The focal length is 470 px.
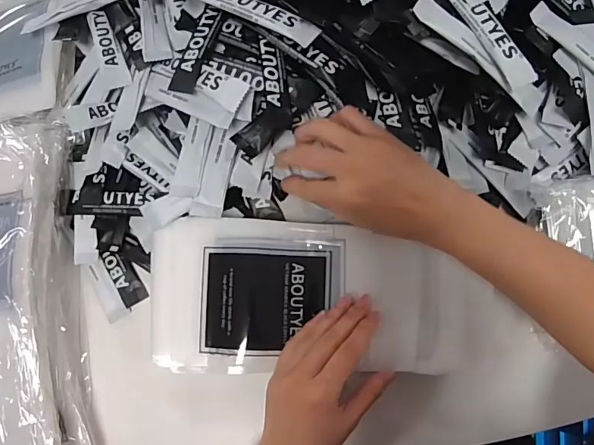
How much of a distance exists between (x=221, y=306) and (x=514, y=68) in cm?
28.9

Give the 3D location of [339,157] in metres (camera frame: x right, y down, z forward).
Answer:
(0.030, -0.047, 0.333)

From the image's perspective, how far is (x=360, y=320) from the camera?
13.54 inches

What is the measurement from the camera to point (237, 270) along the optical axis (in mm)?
375

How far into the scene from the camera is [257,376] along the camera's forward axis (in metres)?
0.392

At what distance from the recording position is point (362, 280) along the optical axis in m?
0.363

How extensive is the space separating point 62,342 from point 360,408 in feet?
0.859

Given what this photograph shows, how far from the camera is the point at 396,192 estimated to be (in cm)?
30.9

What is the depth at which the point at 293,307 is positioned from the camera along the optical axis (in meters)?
0.368

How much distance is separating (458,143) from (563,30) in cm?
13.4

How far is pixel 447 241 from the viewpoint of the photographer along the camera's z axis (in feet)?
0.999

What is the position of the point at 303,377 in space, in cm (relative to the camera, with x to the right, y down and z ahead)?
(0.5, 10.9, 31.8)

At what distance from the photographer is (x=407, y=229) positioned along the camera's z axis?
12.24 inches

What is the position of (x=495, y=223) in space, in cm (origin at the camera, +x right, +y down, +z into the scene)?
(13.3, -0.1, 29.3)

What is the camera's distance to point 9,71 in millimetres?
386
